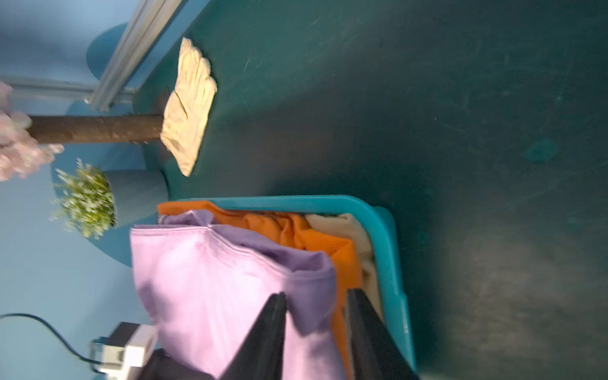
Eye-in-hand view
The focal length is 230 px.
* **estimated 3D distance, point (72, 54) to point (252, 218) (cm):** 64.7
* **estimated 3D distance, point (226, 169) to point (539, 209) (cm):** 42.4
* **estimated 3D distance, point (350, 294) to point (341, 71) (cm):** 23.6
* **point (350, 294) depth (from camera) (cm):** 9.0
